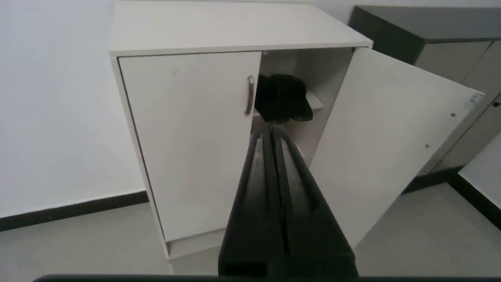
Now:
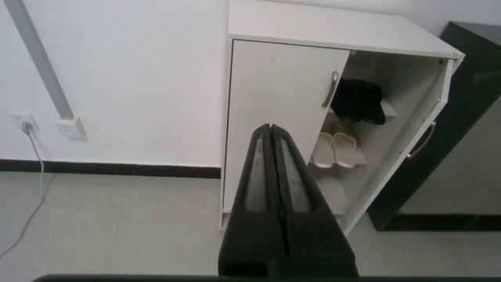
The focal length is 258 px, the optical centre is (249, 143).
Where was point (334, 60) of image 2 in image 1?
[246, 64]
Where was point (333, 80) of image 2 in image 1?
[250, 84]
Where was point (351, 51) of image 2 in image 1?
[262, 51]
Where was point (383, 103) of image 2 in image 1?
[308, 96]
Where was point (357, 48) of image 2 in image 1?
[268, 48]
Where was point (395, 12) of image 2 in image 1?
[304, 1]
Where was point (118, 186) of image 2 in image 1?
[33, 238]
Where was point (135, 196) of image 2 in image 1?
[58, 245]
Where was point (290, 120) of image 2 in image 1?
[213, 134]
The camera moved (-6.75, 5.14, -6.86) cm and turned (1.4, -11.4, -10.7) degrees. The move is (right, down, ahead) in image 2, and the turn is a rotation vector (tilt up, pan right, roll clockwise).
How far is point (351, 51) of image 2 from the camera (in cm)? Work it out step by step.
Match in image 1: (262, 51)
Lens distortion: small
Without the rotation = (262, 51) rotated by (-1.4, 11.4, 10.7) degrees = (331, 64)
Parallax in x = 331 − 351 = -20 px
Pixels from centre = 331 − 249 = 82 px
Depth = (focal length × move right − pixels from centre × move ahead) / parallax = (258 × (-6.75) − 82 × (-6.86)) / (-20) = (-1741.5 − (-562.52)) / (-20) = -1178.98 / (-20) = 58.9 cm
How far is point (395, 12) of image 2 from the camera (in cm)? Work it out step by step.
Match in image 1: (304, 1)
Lens distortion: small
Without the rotation = (304, 1) rotated by (-1.4, 11.4, 10.7) degrees = (387, 17)
Parallax in x = 387 − 395 = -8 px, too small to triangulate
Estimated depth ≈ 79.2 cm
